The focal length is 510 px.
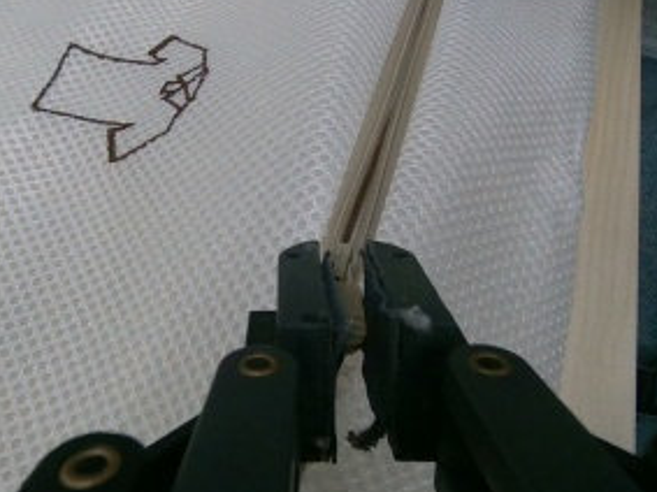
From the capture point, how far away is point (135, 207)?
0.550 feet

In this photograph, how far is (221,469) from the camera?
0.169 feet

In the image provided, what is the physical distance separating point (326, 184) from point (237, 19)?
9.5cm

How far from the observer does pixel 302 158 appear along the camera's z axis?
0.175m

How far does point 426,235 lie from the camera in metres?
0.164

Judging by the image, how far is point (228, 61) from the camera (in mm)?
200

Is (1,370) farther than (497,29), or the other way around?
(497,29)

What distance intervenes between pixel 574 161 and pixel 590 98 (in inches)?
1.29

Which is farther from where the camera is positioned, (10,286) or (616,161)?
(616,161)

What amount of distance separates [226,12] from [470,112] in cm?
11.2

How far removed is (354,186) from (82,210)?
92mm

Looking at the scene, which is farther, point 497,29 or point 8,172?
point 497,29

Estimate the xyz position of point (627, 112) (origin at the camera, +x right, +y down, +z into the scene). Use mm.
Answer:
(117, -52, 203)

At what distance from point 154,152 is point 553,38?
0.547 feet

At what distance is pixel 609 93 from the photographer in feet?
0.680

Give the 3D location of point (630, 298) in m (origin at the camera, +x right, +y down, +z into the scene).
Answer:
(0.097, 0.017, 0.167)

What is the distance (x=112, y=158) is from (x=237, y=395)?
0.139 metres

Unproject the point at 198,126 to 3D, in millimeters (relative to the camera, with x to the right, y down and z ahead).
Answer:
(-48, -44, 185)

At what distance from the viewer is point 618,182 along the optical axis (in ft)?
0.616

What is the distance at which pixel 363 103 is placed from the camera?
0.188 meters

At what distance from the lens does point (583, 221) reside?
7.05 inches
